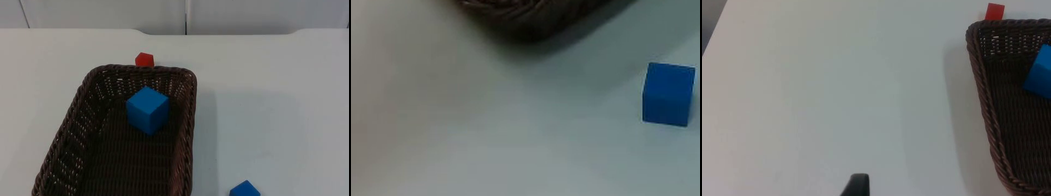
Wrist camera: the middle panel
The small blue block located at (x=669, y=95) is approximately 3.0cm in width.
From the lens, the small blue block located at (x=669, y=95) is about 45.9cm away.
